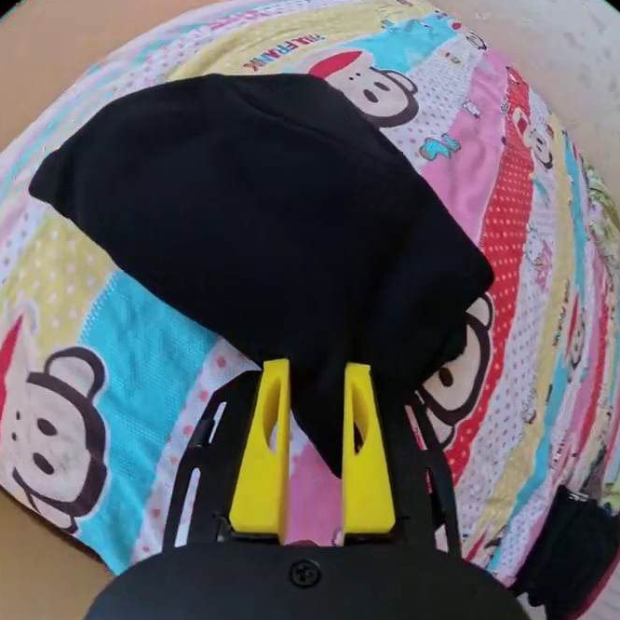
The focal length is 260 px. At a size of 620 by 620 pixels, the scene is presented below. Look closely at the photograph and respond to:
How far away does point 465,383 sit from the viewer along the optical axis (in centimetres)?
29.5

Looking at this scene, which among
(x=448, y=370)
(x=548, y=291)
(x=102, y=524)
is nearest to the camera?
(x=102, y=524)

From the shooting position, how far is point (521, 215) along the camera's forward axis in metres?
0.39

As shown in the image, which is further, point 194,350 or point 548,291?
point 548,291

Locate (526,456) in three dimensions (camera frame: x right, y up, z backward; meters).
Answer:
(0.404, -0.245, -0.329)

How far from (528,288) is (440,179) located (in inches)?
9.40

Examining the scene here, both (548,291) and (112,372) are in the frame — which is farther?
(548,291)

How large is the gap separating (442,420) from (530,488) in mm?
367

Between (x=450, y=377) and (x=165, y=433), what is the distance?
0.32 metres

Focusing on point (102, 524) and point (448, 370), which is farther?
point (448, 370)

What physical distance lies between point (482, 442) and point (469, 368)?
0.12 metres

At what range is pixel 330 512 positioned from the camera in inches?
8.57

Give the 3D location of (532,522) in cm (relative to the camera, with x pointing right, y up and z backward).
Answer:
(55.5, -47.6, -34.6)

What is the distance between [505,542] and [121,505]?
68.7 centimetres

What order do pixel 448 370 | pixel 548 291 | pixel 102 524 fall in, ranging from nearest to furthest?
pixel 102 524, pixel 448 370, pixel 548 291

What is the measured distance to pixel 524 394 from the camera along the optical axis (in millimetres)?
336

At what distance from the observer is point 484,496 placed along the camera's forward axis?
11.30 inches

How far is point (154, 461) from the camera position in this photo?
0.18 metres

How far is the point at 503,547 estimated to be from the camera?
302 millimetres

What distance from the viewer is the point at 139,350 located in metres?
0.20

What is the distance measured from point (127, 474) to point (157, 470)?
0.105ft

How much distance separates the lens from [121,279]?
0.20 m

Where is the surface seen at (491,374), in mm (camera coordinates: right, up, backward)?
(258, -79, -310)
